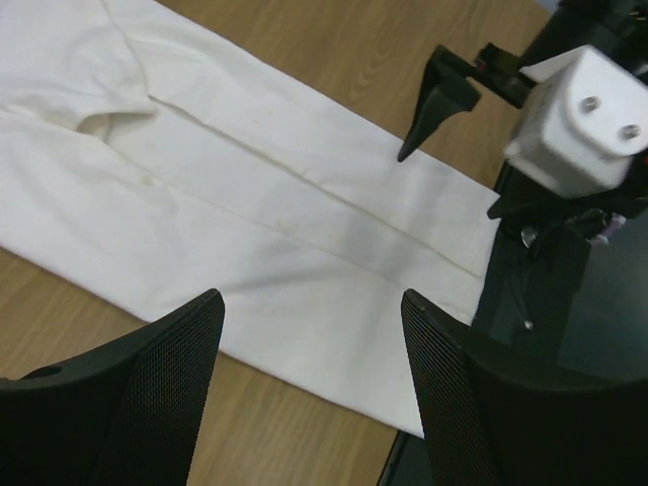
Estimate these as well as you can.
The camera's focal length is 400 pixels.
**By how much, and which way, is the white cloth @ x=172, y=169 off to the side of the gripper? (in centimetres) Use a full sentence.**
The left/right displacement of the white cloth @ x=172, y=169 relative to the tool tip is 13.0 centimetres left.

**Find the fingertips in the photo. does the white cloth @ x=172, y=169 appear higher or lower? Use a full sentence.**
The white cloth @ x=172, y=169 is higher in the photo.

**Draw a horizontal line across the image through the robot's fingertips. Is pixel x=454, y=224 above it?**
Yes.

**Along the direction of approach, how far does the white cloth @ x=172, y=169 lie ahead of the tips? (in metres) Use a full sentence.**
Moving straight along its axis, the tool tip reaches the level of the white cloth @ x=172, y=169 after 0.196 metres.

